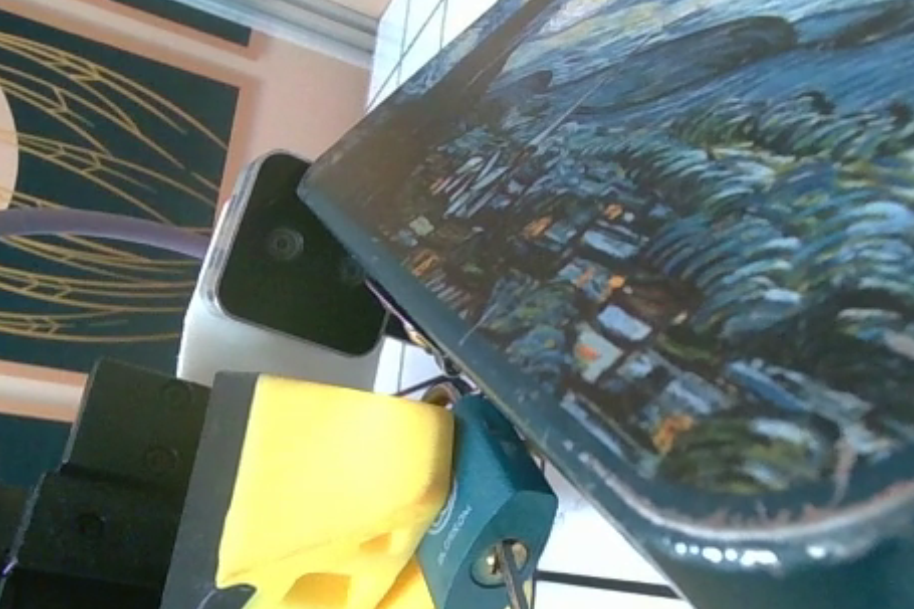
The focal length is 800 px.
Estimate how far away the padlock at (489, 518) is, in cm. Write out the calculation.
Actual size ≈ 1.5 cm
Endpoints: (445, 508), (549, 533)
Apparent size = √((549 − 445)² + (533 − 508)²) = 107 px
Distance = focal length × actual size ÷ apparent size = 800 × 1.5 ÷ 107 = 11.2 cm
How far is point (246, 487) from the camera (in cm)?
11.5
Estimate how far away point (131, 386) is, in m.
0.165
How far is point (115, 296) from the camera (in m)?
0.699
